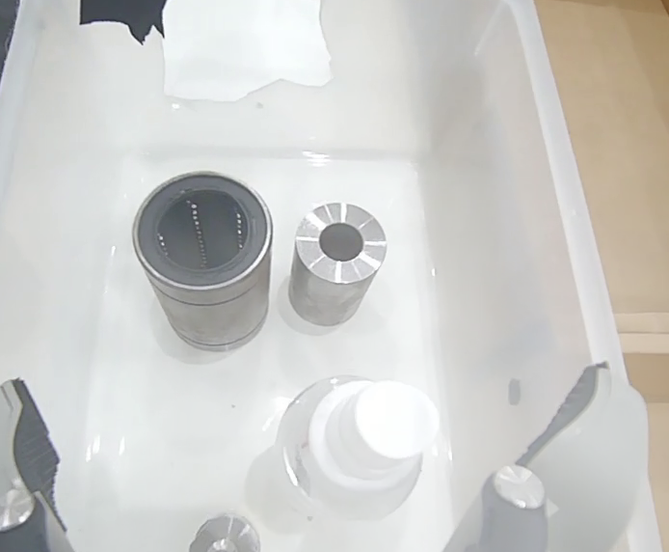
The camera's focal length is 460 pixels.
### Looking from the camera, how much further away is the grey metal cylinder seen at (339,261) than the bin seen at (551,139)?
Close to 3.5cm.

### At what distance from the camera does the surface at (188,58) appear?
Estimated at 22.1cm.

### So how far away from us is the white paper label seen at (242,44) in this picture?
21.7cm, roughly.

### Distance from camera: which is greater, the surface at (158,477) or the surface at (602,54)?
The surface at (602,54) is further away.

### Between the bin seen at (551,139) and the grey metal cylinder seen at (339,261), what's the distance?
Around 9.0cm.

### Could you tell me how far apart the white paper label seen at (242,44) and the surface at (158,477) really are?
roughly 19.7cm

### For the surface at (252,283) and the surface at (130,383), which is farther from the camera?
My answer is the surface at (130,383).

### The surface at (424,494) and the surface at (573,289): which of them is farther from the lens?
The surface at (424,494) is further.

